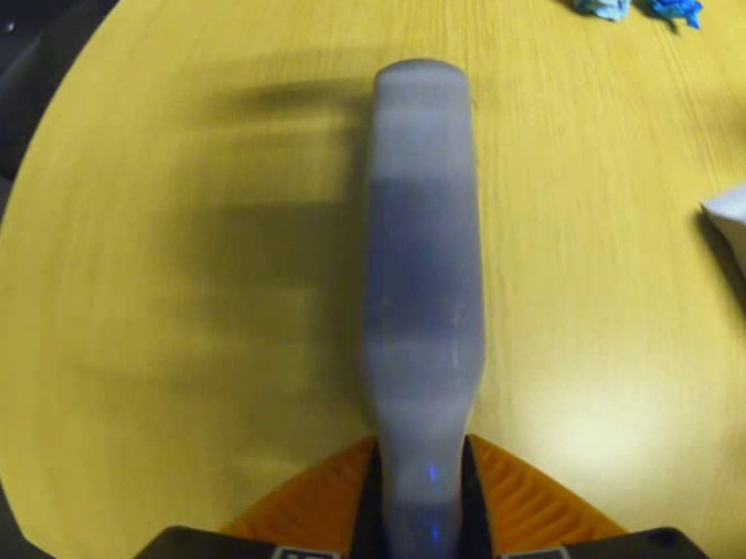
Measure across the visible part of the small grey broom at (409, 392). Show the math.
Real size ≈ 3.1 cm
Edges: (367, 392), (476, 392)
Size in pixels = 476 - 367 = 109 px
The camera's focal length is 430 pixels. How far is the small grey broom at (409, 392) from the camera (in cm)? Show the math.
Depth = focal length · real size / size in pixels = 430 · 3.1 / 109 = 12.2 cm
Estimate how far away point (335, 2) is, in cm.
21.6
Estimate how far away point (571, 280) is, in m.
0.172
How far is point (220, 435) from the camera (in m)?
0.150
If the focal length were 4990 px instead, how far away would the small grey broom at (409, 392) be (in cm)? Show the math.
Depth = focal length · real size / size in pixels = 4990 · 3.1 / 109 = 141.9 cm
